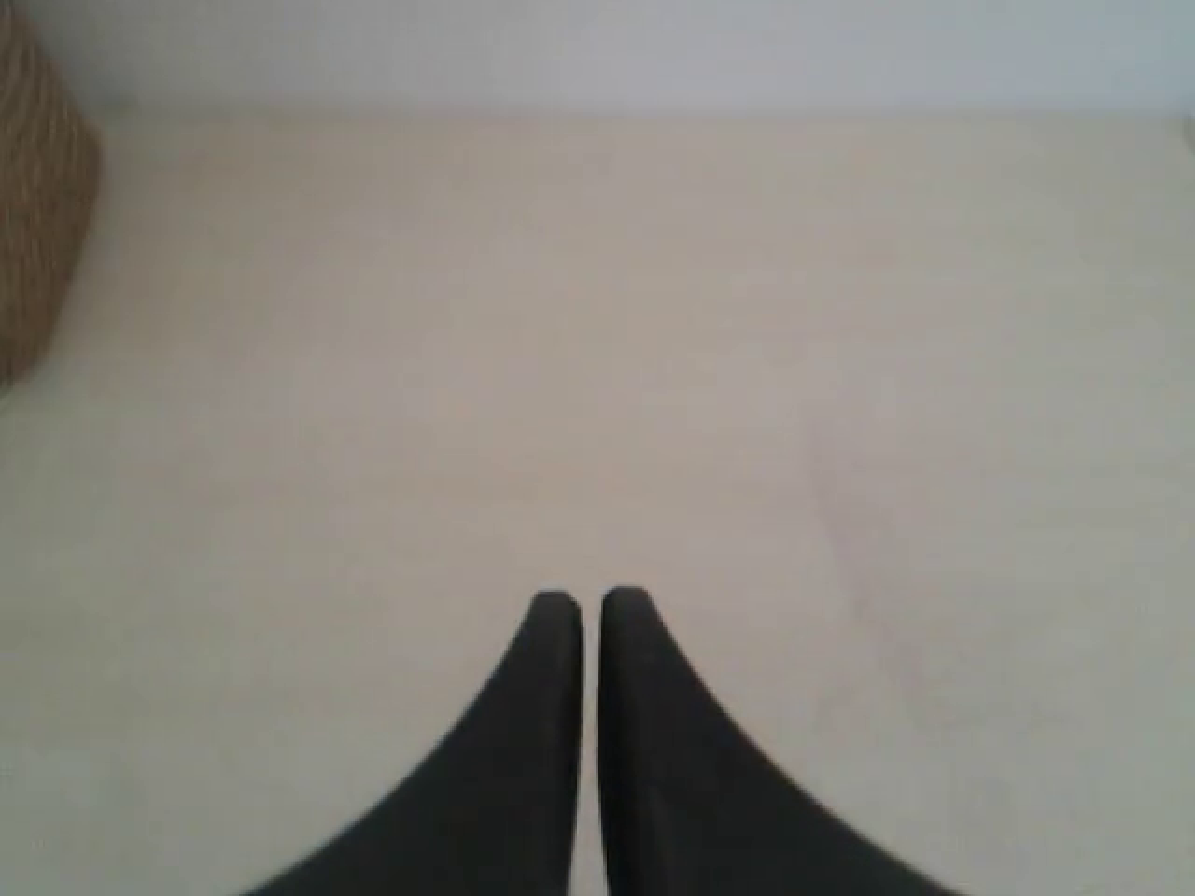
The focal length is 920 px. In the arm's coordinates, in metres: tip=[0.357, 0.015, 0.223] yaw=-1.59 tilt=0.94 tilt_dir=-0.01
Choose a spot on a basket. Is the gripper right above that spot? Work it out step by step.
Basket: pixel (38, 224)
Spot straight below the gripper: (583, 874)
Error right in the image: about -0.225 m
Error up in the image: about 0.228 m
Image right, in the arm's axes = (cos(yaw), sin(yaw)) = (cos(-1.59), sin(-1.59)) = (-0.019, -1.000)
Image up, in the arm's axes = (-sin(yaw), cos(yaw)) = (1.000, -0.019)
Move = error right * image right + error up * image up = -0.225 * (-0.019, -1.000) + 0.228 * (1.000, -0.019) = (0.232, 0.221) m
Goal = tip + move = (0.357, 0.015) + (0.232, 0.221) = (0.589, 0.236) m
Length of the move = sqrt(0.232^2 + 0.221^2) = 0.320 m
Lined up (within 0.02 m)? 0.320 >= 0.02, so no
